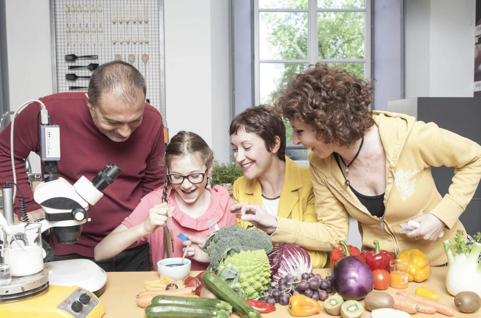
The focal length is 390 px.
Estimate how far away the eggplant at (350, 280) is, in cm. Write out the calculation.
Endpoints: (352, 255), (352, 300)
Physical span ≈ 15.1 cm
Span in the image = 300 - 255 = 45 px
Distance = focal length * physical span / span in the image = 390 * 15.1 / 45 = 130.9 cm
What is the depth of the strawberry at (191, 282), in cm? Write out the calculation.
Endpoints: (183, 281), (200, 282)
Physical span ≈ 6.3 cm
Span in the image = sqrt((200 - 183)^2 + (282 - 281)^2) = 17 px
Distance = focal length * physical span / span in the image = 390 * 6.3 / 17 = 144.5 cm
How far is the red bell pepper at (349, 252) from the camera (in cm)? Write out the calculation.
Endpoints: (330, 256), (363, 256)
Physical span ≈ 13.7 cm
Span in the image = 363 - 330 = 33 px
Distance = focal length * physical span / span in the image = 390 * 13.7 / 33 = 161.9 cm
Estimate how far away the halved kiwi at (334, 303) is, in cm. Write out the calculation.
Endpoints: (335, 293), (335, 315)
Physical span ≈ 7.4 cm
Span in the image = 315 - 293 = 22 px
Distance = focal length * physical span / span in the image = 390 * 7.4 / 22 = 131.2 cm
